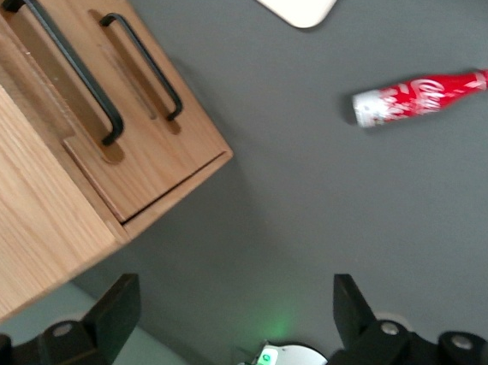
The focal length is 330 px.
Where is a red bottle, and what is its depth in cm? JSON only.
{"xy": [425, 94], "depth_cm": 46.2}
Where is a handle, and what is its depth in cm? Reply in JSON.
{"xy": [13, 3], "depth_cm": 31.7}
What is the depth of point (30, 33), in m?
0.330
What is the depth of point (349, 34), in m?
0.504
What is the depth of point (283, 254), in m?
0.650
